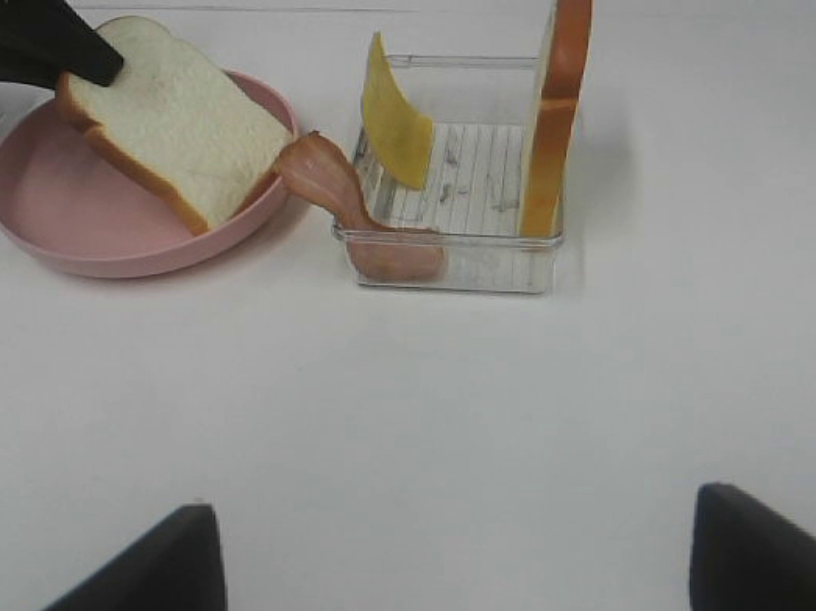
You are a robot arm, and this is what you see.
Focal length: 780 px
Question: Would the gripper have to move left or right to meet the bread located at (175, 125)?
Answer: left

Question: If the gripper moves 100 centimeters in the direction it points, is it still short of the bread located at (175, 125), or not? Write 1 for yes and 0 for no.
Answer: 0

